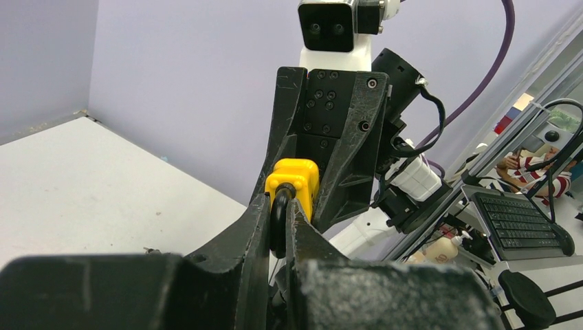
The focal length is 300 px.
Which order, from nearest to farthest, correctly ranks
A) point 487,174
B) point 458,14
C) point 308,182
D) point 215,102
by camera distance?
point 308,182 → point 458,14 → point 487,174 → point 215,102

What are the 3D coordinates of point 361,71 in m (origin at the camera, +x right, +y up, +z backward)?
(0.050, 0.067, -0.205)

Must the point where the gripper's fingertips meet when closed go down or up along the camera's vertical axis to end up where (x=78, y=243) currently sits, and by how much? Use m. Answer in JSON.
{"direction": "down", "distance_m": 0.131}

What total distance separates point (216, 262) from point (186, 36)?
0.817 metres

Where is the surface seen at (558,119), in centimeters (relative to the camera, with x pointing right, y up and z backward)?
(53.6, 9.7, -58.7)

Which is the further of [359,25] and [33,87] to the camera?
[33,87]

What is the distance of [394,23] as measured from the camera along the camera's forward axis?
2.209 ft

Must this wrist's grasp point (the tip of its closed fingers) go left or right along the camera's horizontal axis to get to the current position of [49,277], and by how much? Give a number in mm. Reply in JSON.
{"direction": "left", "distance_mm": 21}

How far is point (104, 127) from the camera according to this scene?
0.877m

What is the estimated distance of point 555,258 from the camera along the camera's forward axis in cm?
68.5

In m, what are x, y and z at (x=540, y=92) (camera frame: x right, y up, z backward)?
(0.512, 0.156, -0.602)

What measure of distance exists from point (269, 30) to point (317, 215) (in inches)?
25.83

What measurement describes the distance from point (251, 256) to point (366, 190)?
0.152 metres

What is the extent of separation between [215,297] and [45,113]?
100.1 cm

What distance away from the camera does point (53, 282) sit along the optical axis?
0.105 ft

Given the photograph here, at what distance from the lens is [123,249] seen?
2.028 feet

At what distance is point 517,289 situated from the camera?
5.286 ft

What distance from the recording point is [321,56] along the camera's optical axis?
0.780 ft

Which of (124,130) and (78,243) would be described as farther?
(124,130)

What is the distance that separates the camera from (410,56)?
0.700 m

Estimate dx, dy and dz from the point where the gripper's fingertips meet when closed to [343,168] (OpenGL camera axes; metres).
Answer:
(0.037, 0.017, -0.030)

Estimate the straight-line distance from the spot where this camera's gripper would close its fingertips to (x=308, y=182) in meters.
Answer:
0.018

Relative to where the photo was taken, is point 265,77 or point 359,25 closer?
point 359,25

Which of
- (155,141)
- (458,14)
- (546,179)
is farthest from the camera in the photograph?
(155,141)

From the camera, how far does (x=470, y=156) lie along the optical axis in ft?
2.496

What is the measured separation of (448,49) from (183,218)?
75.2 centimetres

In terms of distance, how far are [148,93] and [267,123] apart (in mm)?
362
